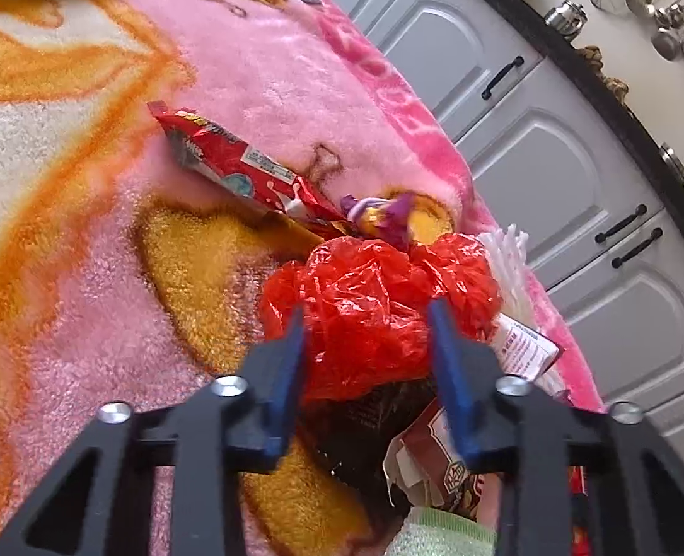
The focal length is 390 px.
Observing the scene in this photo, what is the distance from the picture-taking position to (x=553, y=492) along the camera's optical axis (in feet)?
0.171

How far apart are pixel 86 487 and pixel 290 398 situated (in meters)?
0.052

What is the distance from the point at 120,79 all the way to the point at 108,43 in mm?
37

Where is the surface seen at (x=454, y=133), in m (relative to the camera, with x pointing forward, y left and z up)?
(0.815, -0.257, 0.326)

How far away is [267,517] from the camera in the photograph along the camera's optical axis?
0.377ft

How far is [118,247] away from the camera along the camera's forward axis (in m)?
0.131

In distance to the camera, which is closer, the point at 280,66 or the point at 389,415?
the point at 389,415

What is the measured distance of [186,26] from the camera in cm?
21.7

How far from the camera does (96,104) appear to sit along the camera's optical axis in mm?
148

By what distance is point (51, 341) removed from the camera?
0.330 ft

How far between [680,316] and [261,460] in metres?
0.859

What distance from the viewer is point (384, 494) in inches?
5.03

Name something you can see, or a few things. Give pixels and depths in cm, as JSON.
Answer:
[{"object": "crumpled red plastic bag", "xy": [373, 313], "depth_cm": 11.5}, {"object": "red snack wrapper", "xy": [234, 162], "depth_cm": 16.5}]

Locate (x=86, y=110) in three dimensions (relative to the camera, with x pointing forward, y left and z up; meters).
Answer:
(0.144, 0.125, 0.074)

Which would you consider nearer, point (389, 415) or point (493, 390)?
point (493, 390)

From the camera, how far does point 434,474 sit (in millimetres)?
122

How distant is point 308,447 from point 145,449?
7.7 cm

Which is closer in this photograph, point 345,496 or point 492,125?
point 345,496
